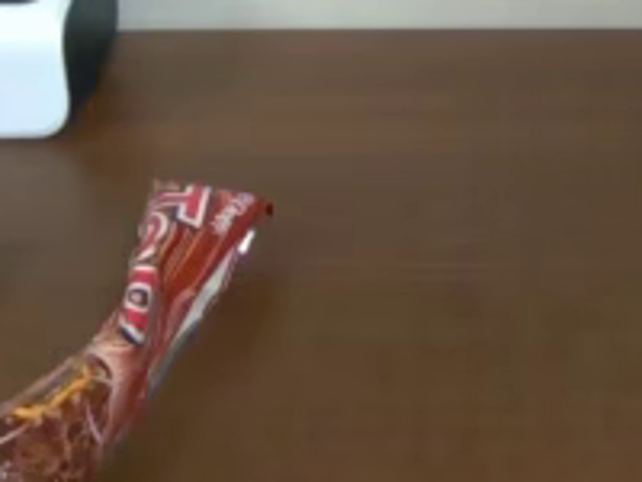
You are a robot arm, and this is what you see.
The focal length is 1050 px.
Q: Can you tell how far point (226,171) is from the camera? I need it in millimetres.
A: 507 mm.
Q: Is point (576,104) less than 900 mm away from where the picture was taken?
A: yep
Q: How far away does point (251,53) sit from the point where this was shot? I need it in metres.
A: I'd estimate 0.623 m.
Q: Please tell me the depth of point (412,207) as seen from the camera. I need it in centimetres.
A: Its depth is about 46.8 cm.
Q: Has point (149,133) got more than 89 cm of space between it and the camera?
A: nope
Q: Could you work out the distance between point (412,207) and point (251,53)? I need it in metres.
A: Looks like 0.200 m.
